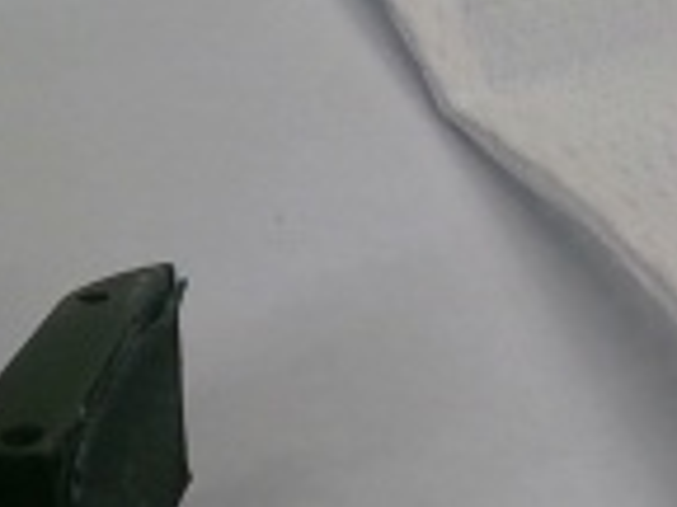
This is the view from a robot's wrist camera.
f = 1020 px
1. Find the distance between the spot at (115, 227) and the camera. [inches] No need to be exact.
6
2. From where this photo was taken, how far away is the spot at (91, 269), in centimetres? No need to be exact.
16
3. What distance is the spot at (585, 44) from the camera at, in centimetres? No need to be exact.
21
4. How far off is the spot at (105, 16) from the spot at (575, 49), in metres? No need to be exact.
0.09
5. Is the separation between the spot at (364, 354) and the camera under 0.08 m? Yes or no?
no
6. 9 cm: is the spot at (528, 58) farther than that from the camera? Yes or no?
yes
